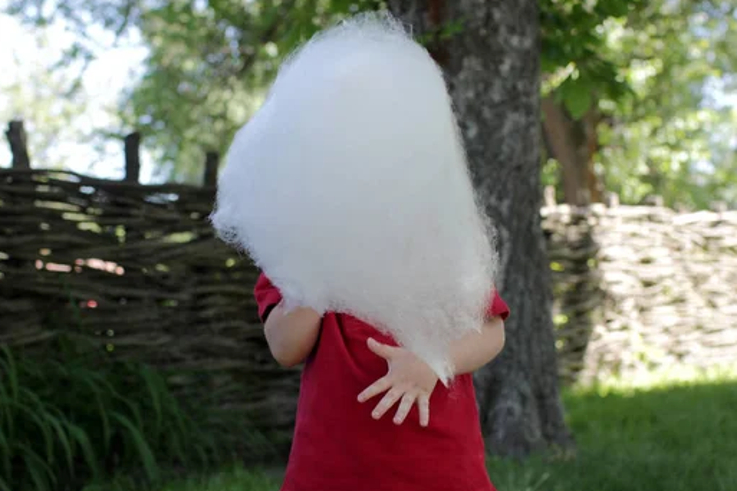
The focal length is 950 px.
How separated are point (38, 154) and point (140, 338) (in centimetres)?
3125

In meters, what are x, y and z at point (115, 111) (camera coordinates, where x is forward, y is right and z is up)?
(11.97, -3.19, 1.70)

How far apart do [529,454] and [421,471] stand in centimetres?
271

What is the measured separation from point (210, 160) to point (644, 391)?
11.8 feet

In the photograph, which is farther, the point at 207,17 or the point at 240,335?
the point at 207,17

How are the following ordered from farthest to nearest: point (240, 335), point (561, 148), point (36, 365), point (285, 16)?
point (561, 148) > point (285, 16) > point (240, 335) > point (36, 365)

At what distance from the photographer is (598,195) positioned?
12841 mm

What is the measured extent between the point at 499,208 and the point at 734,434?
1888mm

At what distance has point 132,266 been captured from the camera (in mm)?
4571

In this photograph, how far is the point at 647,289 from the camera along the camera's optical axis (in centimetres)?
838

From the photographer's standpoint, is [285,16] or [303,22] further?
[285,16]

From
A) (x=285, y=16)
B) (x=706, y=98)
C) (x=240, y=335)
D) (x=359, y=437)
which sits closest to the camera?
(x=359, y=437)

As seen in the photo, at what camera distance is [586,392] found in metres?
6.84

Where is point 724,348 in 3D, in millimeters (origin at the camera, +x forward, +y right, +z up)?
(9176, 3451, -995)

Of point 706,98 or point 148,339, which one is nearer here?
point 148,339

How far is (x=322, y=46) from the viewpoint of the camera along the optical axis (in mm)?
1744

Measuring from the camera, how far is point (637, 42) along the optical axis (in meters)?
11.7

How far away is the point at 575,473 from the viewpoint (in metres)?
3.88

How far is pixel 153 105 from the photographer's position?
1072 centimetres

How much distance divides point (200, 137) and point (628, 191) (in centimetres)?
818

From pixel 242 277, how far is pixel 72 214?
0.96 m

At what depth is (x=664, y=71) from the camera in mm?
12291

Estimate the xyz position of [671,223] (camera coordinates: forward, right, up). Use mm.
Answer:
(8753, 2796, 205)
